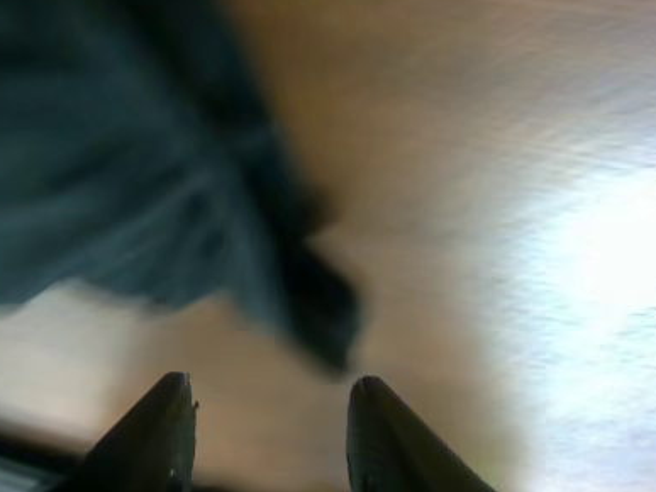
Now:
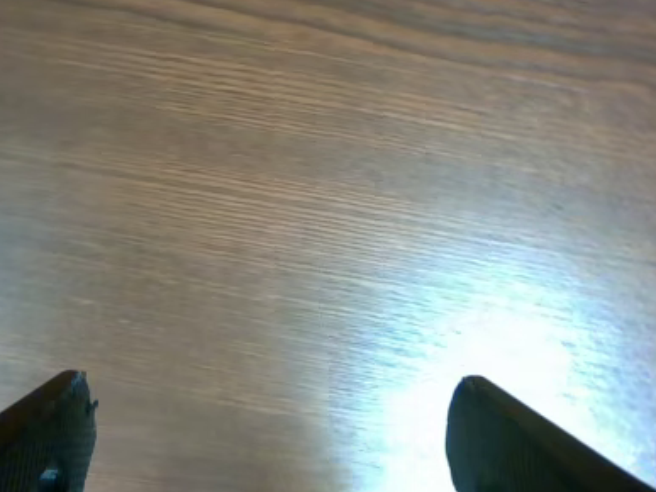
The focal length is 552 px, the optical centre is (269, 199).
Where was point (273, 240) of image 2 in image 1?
[471, 193]
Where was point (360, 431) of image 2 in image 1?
[552, 406]
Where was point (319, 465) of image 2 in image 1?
[495, 430]
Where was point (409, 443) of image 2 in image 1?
[615, 426]
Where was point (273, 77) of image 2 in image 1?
out of view
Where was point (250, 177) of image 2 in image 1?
[446, 112]
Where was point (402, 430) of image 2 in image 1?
[609, 412]
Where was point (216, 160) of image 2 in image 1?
[399, 88]
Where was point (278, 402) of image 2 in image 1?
[454, 368]
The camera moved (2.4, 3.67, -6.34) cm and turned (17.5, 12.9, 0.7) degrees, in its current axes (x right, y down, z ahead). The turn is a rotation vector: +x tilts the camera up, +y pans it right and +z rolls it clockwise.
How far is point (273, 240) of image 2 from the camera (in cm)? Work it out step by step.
In image 1: (471, 193)
Lens distortion: small
Without the rotation = (471, 193) rotated by (-17.5, -12.9, -0.7) degrees = (344, 361)
Parallax in y = 361 - 240 = 121 px
Pixels from centre = 361 - 199 = 162 px
Depth = (focal length * move down - pixels from centre * move ahead) / parallax = (552 * 3.67 - 162 * (-6.34)) / 121 = (2025.84 - (-1027.08)) / 121 = 3052.92 / 121 = 25.2 cm
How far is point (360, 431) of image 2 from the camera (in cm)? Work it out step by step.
In image 1: (552, 406)
Lens distortion: small
Without the rotation = (552, 406) rotated by (-17.5, -12.9, -0.7) degrees = (446, 595)
Parallax in y = 595 - 431 = 164 px
Pixels from centre = 595 - 199 = 396 px
Depth = (focal length * move down - pixels from centre * move ahead) / parallax = (552 * 3.67 - 396 * (-6.34)) / 164 = (2025.84 - (-2510.64)) / 164 = 4536.48 / 164 = 27.7 cm
